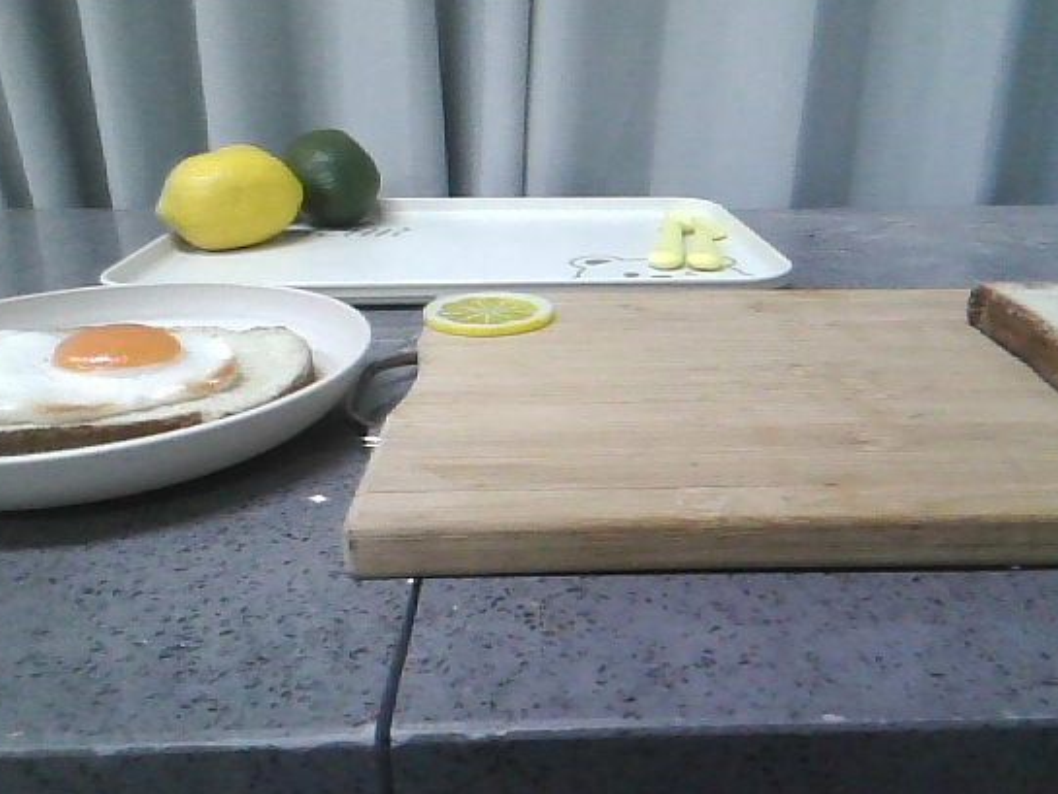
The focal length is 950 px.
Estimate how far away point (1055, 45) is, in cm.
85.2
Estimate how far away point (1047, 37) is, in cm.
85.6
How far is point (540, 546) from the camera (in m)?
0.257
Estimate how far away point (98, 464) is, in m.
0.269
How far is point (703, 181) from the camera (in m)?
0.829
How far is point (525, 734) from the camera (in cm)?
20.7
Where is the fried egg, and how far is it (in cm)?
(99, 363), 33.3 cm
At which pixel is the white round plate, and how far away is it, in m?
(142, 463), 0.276 m
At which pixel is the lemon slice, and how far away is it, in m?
(527, 315), 0.412 m
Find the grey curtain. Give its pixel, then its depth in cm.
(80, 101), 85.3 cm
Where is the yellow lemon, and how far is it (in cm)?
(222, 197), 58.9 cm
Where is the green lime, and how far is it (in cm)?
(342, 179), 65.7 cm
